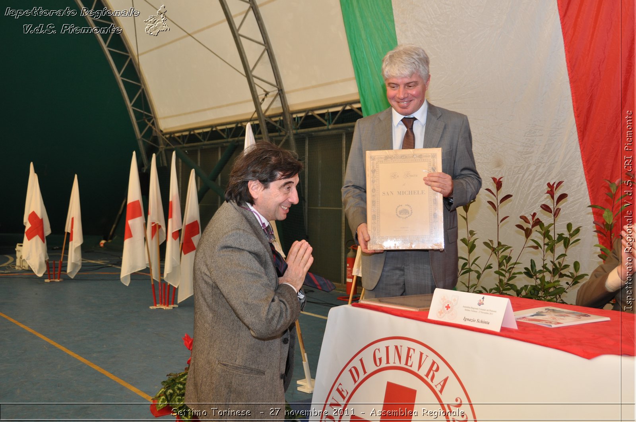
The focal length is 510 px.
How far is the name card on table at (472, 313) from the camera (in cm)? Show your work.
Edge pixels: (430, 304), (515, 320)
True span: about 23.4 cm
Span in the image = sqrt((515 - 430)^2 + (320 - 304)^2) = 86 px
Depth = focal length * true span / span in the image = 510 * 23.4 / 86 = 138.8 cm
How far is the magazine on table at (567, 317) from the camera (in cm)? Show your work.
Edge pixels: (514, 316), (608, 317)
True span: about 26.9 cm
Span in the image = sqrt((608 - 514)^2 + (317 - 316)^2) = 94 px
Depth = focal length * true span / span in the image = 510 * 26.9 / 94 = 145.9 cm
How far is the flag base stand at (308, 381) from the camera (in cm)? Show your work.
Edge pixels: (306, 353), (298, 390)
True span: about 26.6 cm
Span in the image = sqrt((306 - 298)^2 + (390 - 353)^2) = 38 px
Depth = focal length * true span / span in the image = 510 * 26.6 / 38 = 357.0 cm
